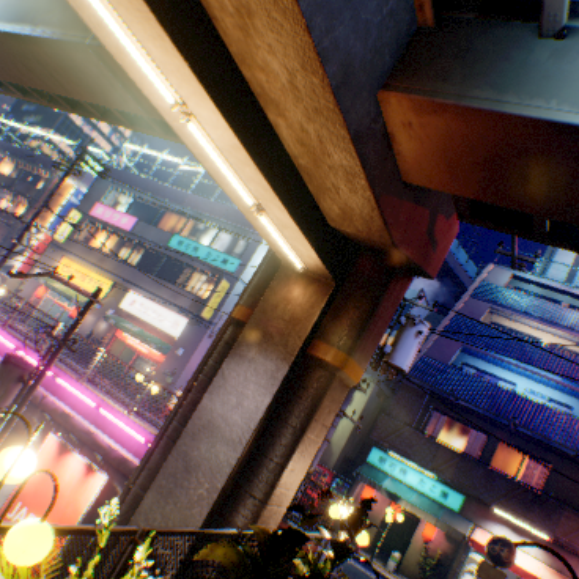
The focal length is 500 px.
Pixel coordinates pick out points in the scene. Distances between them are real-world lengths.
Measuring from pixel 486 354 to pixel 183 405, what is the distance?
16.5 meters

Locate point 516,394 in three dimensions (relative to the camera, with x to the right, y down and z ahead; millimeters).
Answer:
(9881, 4539, 21198)

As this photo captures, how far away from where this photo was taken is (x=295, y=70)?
20.3 feet

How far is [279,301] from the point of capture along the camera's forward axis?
11.5 meters

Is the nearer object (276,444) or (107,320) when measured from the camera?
(276,444)

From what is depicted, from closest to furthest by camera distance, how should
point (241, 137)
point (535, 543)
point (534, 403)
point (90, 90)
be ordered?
1. point (241, 137)
2. point (535, 543)
3. point (90, 90)
4. point (534, 403)

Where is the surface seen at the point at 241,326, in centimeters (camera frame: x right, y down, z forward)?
(-111, 89, 1206)

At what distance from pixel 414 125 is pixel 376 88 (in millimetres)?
781

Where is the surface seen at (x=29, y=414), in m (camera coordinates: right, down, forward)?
(-8.30, 4.03, 16.50)

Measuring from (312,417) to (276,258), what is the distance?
159 inches

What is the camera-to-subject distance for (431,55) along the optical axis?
699cm

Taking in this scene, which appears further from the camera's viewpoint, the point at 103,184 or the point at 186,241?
the point at 103,184

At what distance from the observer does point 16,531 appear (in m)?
3.26

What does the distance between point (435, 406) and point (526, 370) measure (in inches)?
176

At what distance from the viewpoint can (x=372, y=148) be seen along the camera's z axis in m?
7.42

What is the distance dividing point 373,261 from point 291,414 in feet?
12.6

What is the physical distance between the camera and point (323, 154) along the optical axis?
7.68 metres

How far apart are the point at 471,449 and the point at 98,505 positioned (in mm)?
15196

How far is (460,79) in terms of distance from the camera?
663 centimetres

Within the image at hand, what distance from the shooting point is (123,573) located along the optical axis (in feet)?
19.4

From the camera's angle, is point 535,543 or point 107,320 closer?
point 535,543

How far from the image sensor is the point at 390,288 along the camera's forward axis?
11.4m

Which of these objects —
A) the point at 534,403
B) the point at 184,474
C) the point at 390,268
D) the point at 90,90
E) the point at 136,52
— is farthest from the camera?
the point at 534,403
